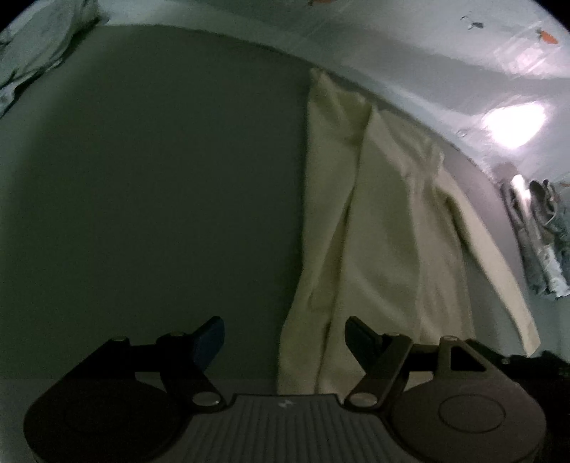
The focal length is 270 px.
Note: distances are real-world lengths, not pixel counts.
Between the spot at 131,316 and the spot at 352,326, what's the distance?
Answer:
Straight line: 14.4 cm.
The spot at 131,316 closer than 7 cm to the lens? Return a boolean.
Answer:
False
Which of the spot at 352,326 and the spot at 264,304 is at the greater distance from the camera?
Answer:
I think the spot at 264,304.
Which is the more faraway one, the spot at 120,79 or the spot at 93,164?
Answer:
The spot at 120,79 lies farther out.
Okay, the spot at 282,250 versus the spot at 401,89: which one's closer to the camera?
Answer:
The spot at 282,250 is nearer.
